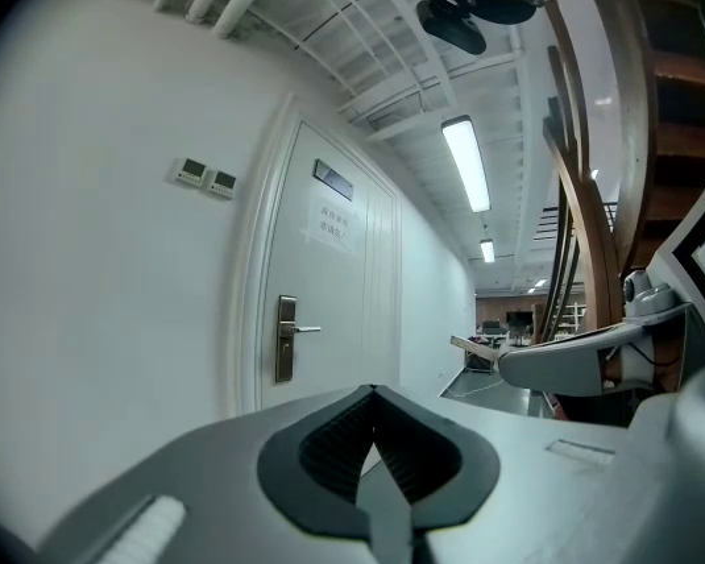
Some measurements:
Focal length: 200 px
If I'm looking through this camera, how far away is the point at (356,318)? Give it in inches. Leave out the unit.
40.7
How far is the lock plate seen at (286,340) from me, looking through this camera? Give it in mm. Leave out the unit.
718
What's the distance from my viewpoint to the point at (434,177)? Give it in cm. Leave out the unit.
181.4
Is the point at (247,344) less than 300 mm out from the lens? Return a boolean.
False
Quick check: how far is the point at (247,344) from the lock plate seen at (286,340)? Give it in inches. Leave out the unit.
6.0
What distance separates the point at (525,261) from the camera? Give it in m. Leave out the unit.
3.051
